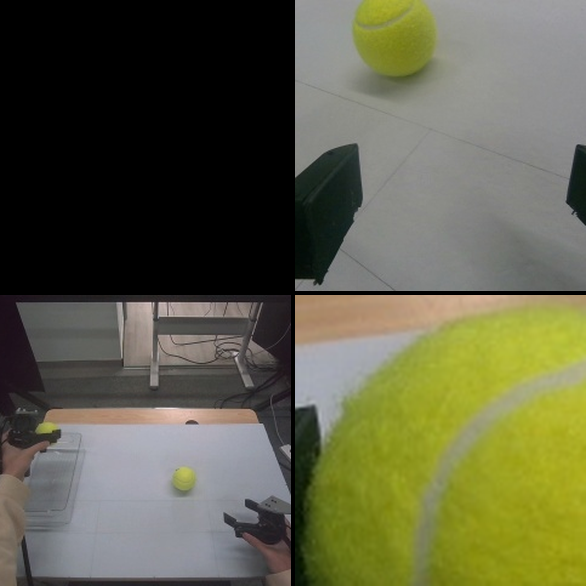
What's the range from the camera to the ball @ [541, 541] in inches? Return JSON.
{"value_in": 2.9}
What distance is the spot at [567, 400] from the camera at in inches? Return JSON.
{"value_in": 3.1}
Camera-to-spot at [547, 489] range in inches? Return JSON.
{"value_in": 2.9}
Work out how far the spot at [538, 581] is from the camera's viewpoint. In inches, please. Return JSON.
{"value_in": 2.9}
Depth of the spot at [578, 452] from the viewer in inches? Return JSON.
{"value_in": 3.0}
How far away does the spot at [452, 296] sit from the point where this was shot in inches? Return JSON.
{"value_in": 13.6}
